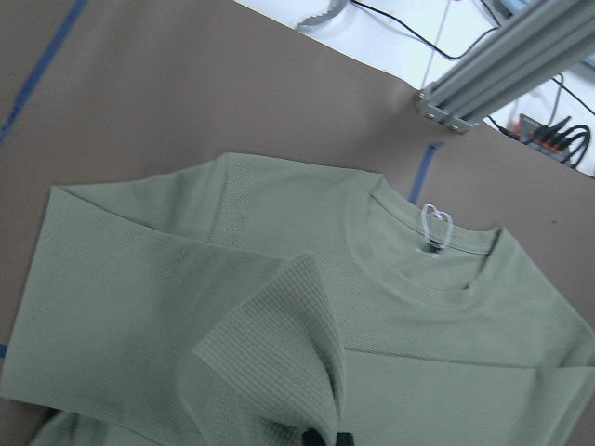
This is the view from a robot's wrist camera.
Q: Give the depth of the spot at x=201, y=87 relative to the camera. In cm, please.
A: 43.6 cm
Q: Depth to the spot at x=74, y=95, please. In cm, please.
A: 40.3 cm
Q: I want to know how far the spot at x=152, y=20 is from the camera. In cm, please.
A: 43.4 cm
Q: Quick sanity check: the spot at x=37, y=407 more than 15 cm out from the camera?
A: yes
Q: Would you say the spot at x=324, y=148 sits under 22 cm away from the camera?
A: no
